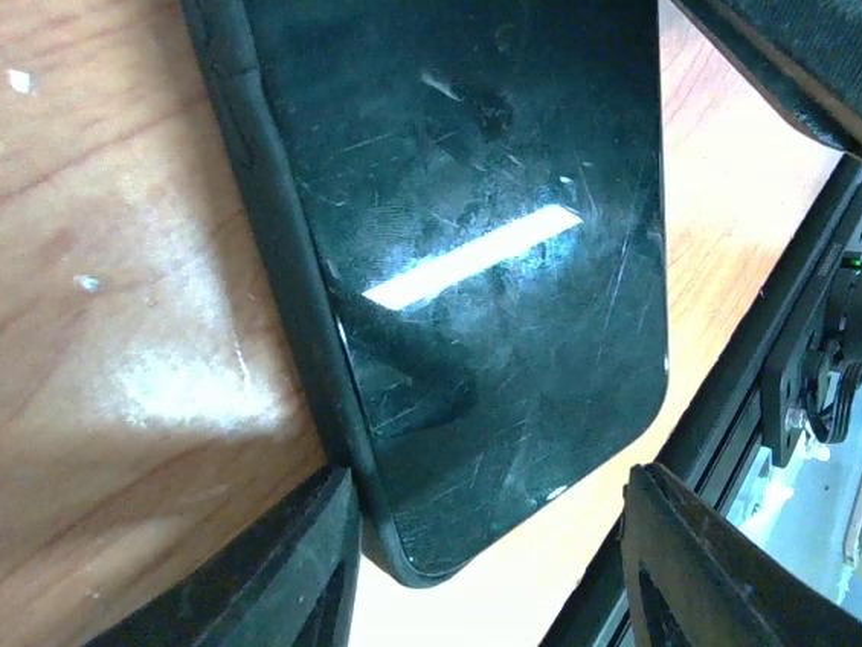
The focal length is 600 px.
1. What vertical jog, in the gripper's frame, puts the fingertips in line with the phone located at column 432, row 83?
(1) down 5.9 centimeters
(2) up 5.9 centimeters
2
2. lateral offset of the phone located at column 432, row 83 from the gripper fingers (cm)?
Left 1.1 centimeters.
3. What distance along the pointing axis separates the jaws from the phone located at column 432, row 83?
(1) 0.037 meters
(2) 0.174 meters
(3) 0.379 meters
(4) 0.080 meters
1
